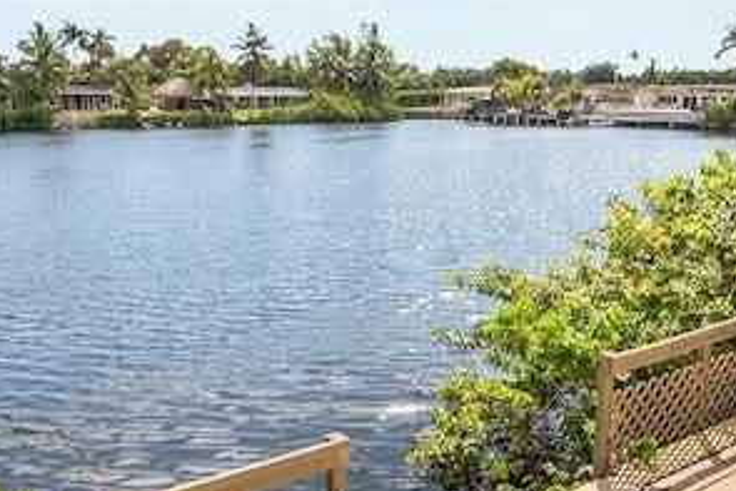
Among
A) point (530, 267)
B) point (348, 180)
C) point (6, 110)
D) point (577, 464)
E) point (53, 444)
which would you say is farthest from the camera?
point (6, 110)

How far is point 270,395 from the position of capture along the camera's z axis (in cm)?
1096

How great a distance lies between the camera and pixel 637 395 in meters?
5.07

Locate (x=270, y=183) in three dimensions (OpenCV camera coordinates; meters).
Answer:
(-4.76, -2.96, 36.12)

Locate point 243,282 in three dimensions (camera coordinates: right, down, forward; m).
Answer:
(-3.02, 0.94, 17.75)

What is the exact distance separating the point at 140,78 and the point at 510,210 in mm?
61145

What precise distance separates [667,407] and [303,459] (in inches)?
120

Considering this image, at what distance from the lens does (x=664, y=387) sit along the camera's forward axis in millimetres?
5281

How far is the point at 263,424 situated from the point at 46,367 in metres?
4.54

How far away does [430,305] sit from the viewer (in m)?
15.7

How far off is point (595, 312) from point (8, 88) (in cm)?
7222

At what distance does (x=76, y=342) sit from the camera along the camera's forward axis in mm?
13407

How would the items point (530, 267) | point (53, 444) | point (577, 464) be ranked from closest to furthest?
point (577, 464) → point (53, 444) → point (530, 267)

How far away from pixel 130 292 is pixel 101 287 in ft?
3.04

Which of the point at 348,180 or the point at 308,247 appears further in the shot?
the point at 348,180

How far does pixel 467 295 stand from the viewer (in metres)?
16.5

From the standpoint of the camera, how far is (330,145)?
5891cm

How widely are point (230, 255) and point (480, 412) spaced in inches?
546

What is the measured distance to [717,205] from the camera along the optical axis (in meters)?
7.14

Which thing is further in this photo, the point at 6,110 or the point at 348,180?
the point at 6,110

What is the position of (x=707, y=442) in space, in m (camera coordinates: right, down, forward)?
(2.49, 1.46, 5.44)

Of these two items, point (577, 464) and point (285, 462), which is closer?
point (285, 462)

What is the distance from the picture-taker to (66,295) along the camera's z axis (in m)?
16.6
